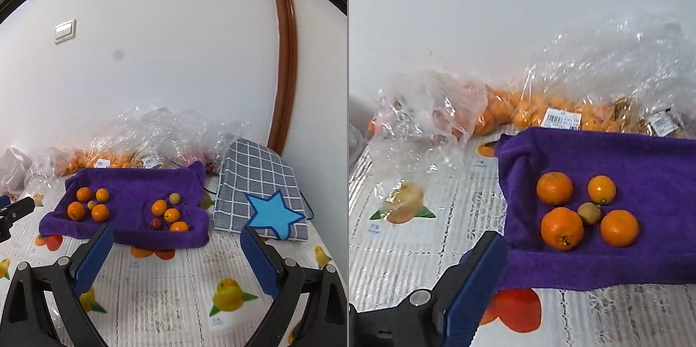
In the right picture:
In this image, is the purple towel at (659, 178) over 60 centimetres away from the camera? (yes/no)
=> no
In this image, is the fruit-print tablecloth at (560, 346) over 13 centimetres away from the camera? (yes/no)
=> yes
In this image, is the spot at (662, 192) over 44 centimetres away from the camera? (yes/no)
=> no
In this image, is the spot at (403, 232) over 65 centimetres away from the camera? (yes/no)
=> no
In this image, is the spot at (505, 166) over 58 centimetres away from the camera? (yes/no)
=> no
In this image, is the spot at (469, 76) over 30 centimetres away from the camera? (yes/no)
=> yes
